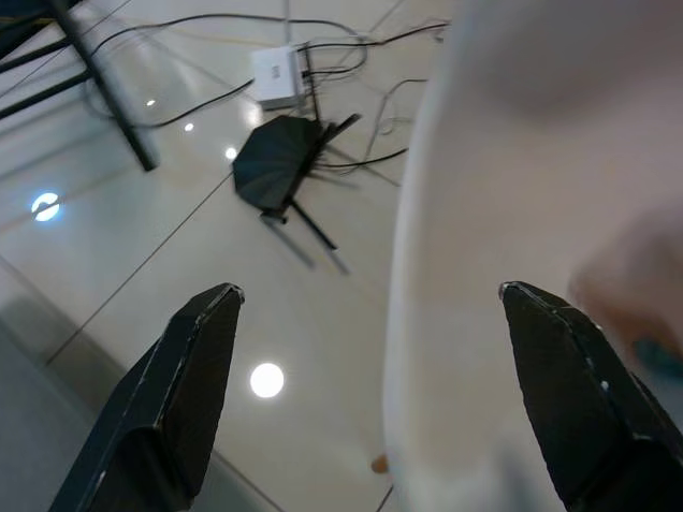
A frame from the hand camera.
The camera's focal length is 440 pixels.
Distance from camera: which is greater, the point at (424,410) or the point at (285,85)?
A. the point at (424,410)
B. the point at (285,85)
Answer: B
How far off is the point at (99,302) from whoever took this picture?
A. 32.4 inches
B. 14.7 inches
Answer: A
the camera and the point at (199,398) more than 1 inch apart?
A. No
B. Yes
Answer: B
